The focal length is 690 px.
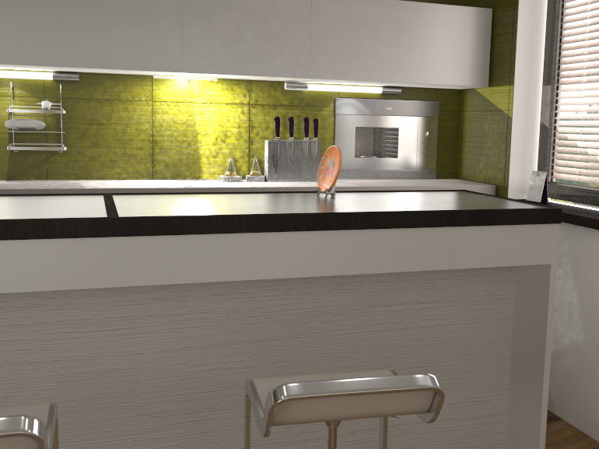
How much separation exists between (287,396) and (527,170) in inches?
106

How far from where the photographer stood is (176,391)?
2.25m

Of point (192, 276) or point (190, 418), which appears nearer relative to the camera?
point (192, 276)

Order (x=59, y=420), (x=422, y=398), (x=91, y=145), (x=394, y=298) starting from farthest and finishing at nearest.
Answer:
(x=91, y=145) → (x=394, y=298) → (x=59, y=420) → (x=422, y=398)

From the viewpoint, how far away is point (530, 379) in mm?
2487

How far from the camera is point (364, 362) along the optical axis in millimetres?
2430

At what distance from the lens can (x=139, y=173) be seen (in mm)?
3692

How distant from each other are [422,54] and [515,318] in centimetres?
171

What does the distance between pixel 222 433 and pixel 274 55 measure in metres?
1.93

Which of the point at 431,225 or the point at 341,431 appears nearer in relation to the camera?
the point at 431,225

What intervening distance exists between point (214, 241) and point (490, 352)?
1203 mm

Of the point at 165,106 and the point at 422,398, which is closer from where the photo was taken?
the point at 422,398

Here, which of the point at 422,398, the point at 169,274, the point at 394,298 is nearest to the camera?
the point at 422,398

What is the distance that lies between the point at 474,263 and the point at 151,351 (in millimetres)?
1081

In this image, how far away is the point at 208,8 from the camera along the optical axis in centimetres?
334

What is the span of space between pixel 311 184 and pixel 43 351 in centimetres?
180

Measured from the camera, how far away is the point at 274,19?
11.3ft

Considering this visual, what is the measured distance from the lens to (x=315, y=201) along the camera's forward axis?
7.93ft

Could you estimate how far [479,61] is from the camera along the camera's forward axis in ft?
12.5

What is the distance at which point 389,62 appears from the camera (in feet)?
12.0

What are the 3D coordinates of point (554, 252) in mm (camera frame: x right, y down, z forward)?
(883, 97, 2352)

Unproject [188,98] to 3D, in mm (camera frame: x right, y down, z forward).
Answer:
(-591, -674, 3707)

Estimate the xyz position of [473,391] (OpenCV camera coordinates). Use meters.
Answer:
(0.65, 0.63, 2.58)
